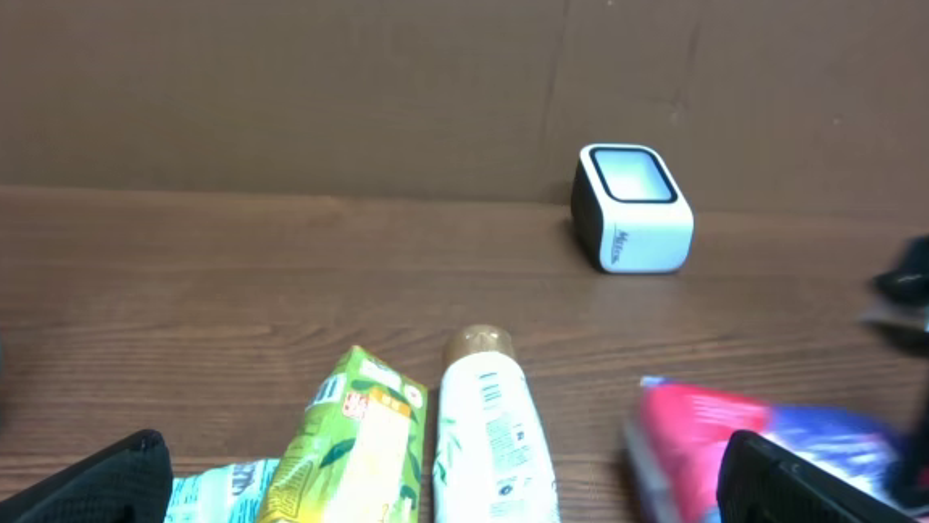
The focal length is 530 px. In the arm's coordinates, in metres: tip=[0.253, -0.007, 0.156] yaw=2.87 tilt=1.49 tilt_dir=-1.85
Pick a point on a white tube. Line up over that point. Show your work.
White tube: pixel (495, 506)
Spot straight below the gripper: below the image
Gap right in the image ≈ 0.039 m
Gap up in the image ≈ 0.084 m
Image right, in the arm's axes = (cos(yaw), sin(yaw)) = (cos(2.87), sin(2.87)) = (-0.963, 0.268)
Image up, in the arm's axes = (-sin(yaw), cos(yaw)) = (-0.268, -0.963)
Move = gap right × image right + gap up × image up = 0.039 × (-0.963, 0.268) + 0.084 × (-0.268, -0.963) = (-0.060, -0.070) m
Goal = tip + move = (0.253, -0.007) + (-0.060, -0.070) = (0.193, -0.077) m
Distance to move = √((-0.060)² + (-0.070)²) = 0.092 m
Lined up before moving (within 0.02 m)? 0.092 ≥ 0.02, so no
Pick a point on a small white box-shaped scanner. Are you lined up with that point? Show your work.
Small white box-shaped scanner: pixel (629, 207)
Spot straight below the gripper: below the image
Gap right in the image ≈ 0.187 m
Gap up in the image ≈ 0.380 m
Image right, in the arm's axes = (cos(yaw), sin(yaw)) = (cos(2.87), sin(2.87)) = (-0.963, 0.268)
Image up, in the arm's axes = (-sin(yaw), cos(yaw)) = (-0.268, -0.963)
Move = gap right × image right + gap up × image up = 0.187 × (-0.963, 0.268) + 0.380 × (-0.268, -0.963) = (-0.282, -0.316) m
Goal = tip + move = (0.253, -0.007) + (-0.282, -0.316) = (-0.029, -0.323) m
Distance to move = √((-0.282)² + (-0.316)²) = 0.424 m
Lined up (within 0.02 m)? 0.424 ≥ 0.02, so no
